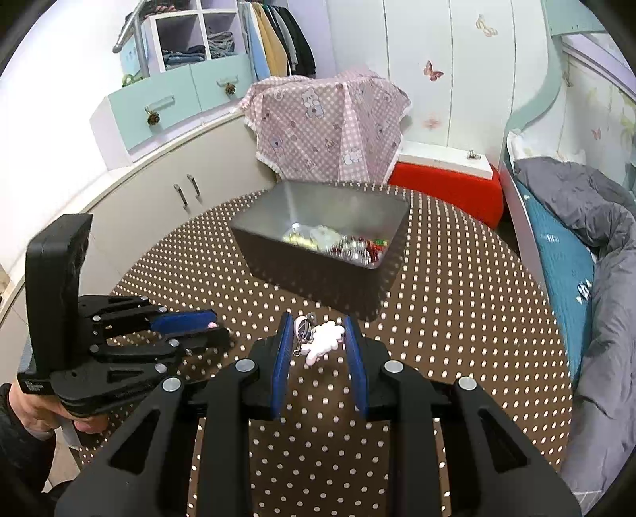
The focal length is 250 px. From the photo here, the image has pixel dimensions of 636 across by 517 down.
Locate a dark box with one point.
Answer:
[318, 275]

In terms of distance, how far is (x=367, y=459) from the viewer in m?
0.12

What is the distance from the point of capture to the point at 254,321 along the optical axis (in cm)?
21.6

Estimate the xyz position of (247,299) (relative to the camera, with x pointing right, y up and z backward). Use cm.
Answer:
(-6.9, -4.0, -23.6)

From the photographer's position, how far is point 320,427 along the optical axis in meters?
0.14

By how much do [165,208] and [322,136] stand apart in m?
0.66

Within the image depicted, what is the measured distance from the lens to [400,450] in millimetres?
41

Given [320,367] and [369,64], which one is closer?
[320,367]

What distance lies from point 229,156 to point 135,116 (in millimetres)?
450

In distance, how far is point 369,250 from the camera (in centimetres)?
25.2

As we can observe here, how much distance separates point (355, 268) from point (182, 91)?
1.01 meters

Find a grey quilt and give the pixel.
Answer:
(617, 285)

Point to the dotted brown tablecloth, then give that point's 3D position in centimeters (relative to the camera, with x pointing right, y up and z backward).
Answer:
(457, 338), at (11.7, -6.6, -17.3)

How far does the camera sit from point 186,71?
657mm

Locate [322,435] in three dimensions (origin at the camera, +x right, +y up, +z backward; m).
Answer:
(0.004, -0.121, -0.138)

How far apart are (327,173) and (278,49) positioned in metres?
0.77

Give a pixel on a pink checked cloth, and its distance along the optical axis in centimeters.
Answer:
[326,127], 87.1 centimeters

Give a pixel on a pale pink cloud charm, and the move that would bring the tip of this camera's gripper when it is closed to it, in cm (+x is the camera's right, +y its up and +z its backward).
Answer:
[324, 342], offset (0.3, -0.7, 0.6)

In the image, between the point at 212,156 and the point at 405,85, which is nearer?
the point at 212,156

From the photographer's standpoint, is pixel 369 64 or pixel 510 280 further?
pixel 369 64

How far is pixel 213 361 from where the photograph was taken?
0.19 meters

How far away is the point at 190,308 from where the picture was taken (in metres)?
0.23
